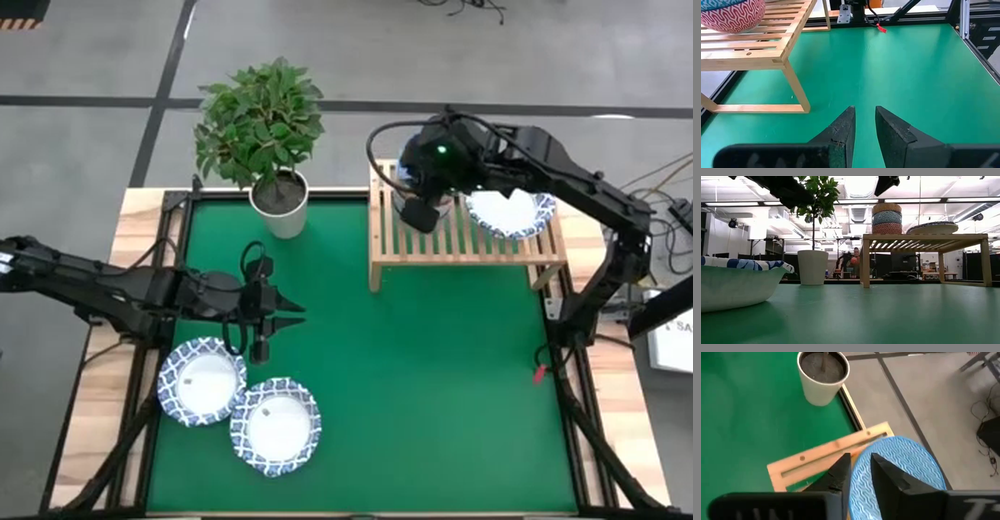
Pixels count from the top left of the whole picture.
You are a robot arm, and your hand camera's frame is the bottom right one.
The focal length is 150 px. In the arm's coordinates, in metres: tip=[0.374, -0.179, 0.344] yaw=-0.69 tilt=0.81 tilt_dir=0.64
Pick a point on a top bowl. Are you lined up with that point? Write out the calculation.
Top bowl: pixel (906, 457)
Spot straight below the gripper: (822, 493)
Gap right in the picture ≈ 0.073 m
Gap up in the picture ≈ 0.025 m
Picture right, in the arm's axes = (cos(yaw), sin(yaw)) = (cos(-0.69), sin(-0.69)) = (0.771, -0.637)
Picture up, in the arm's axes = (-sin(yaw), cos(yaw)) = (0.637, 0.771)
Move = gap right * picture right + gap up * picture up = 0.073 * (0.771, -0.637) + 0.025 * (0.637, 0.771) = (0.072, -0.027) m
Target = tip + move = (0.374, -0.179) + (0.072, -0.027) = (0.446, -0.206) m
Distance to move = sqrt(0.072^2 + (-0.027)^2) = 0.077 m
Lined up (within 0.02 m)? 0.077 >= 0.02, so no
